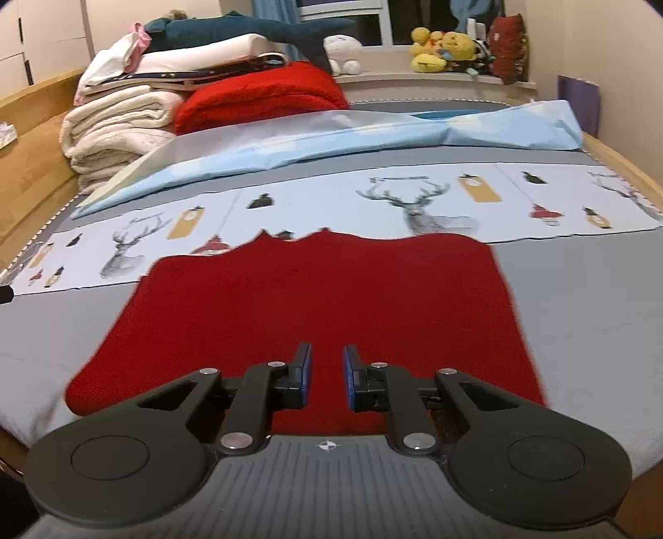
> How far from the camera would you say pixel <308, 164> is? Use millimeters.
763 millimeters
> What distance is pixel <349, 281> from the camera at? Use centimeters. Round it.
40 centimeters
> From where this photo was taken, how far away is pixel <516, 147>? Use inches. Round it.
28 inches
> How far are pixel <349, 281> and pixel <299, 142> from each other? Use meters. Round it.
0.62 meters
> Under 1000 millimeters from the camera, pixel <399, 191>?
Yes
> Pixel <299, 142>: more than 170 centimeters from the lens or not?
No
